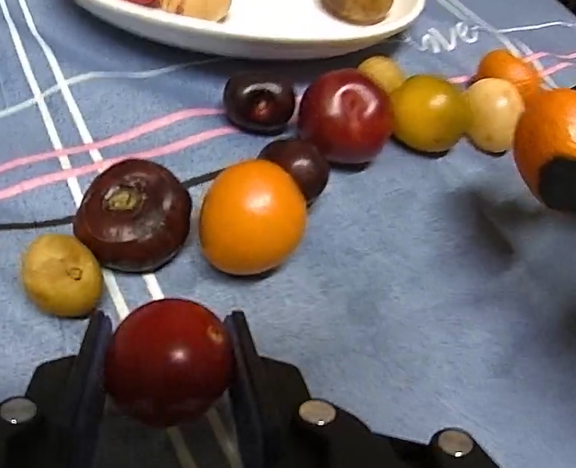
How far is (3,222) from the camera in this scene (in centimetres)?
14.9

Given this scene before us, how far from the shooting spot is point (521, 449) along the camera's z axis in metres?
0.152

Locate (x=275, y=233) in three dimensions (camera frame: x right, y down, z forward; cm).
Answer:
(-0.4, 0.0, 14.9)

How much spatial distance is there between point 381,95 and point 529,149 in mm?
69

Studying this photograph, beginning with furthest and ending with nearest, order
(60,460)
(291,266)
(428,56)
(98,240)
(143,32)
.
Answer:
1. (428,56)
2. (143,32)
3. (291,266)
4. (98,240)
5. (60,460)

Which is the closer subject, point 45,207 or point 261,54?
point 45,207

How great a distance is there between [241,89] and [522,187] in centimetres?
16.0

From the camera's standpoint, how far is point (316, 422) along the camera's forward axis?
81 millimetres

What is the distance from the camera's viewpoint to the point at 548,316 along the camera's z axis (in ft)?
0.621

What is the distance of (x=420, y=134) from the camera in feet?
0.699

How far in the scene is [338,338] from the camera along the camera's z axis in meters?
0.166

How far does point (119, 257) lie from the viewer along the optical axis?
148 mm

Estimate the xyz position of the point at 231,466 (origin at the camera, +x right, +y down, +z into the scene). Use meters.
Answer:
(-0.014, 0.072, 0.131)

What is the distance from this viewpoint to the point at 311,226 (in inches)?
7.40

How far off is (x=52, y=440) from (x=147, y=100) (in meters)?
0.165

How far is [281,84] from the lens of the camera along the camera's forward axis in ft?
0.642

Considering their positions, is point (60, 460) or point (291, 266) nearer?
point (60, 460)

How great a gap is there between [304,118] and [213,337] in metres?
0.114

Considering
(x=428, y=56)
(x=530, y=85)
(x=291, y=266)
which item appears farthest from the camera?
(x=428, y=56)

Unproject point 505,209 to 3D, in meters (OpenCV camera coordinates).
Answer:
(0.113, -0.010, 0.220)

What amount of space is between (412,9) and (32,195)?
22.7cm

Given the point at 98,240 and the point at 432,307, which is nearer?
the point at 98,240

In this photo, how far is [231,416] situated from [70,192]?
0.105 m
